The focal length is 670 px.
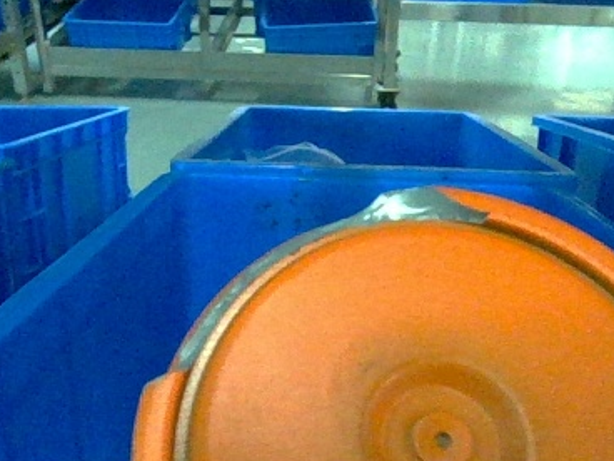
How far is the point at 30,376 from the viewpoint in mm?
266

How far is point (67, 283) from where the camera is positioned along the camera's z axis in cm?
30.9

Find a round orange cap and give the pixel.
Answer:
[456,445]

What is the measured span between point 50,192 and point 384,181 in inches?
15.51

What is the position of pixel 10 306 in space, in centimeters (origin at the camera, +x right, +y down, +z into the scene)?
(-12.4, 3.2, 27.4)

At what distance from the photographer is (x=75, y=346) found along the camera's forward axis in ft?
1.038

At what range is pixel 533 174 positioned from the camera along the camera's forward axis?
1.888 feet

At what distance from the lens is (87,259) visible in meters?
0.338

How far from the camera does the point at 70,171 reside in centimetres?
81.1

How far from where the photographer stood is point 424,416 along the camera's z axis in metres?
0.070

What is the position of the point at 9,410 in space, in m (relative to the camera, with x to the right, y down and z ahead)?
(-0.114, 0.069, 0.247)

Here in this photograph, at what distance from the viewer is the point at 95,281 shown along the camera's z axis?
347 millimetres
